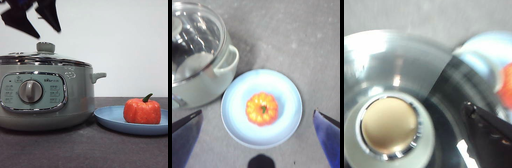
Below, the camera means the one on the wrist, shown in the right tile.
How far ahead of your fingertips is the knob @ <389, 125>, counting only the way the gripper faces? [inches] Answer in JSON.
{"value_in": 0.4}
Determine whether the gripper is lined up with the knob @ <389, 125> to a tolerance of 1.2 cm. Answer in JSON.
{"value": false}
